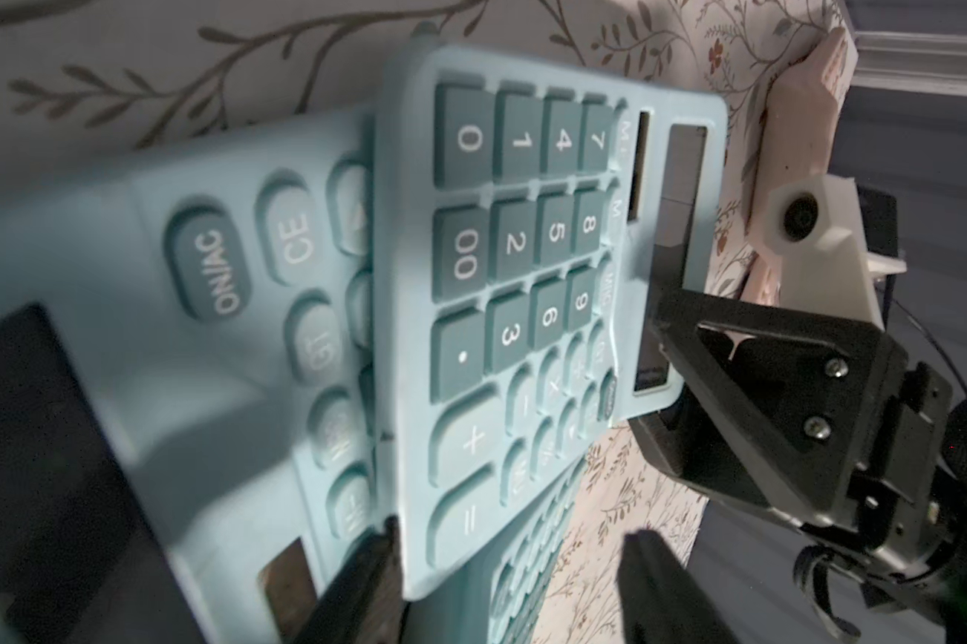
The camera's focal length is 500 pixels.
alignment move for the top teal calculator at <526, 290>? (Unit: cm) Return JSON. Positive means left and up. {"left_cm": -0.6, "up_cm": 2.9}
Forward gap along the gripper's axis between gripper tips and the top teal calculator at <526, 290>? (Unit: cm) Return JSON. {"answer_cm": 4.6}
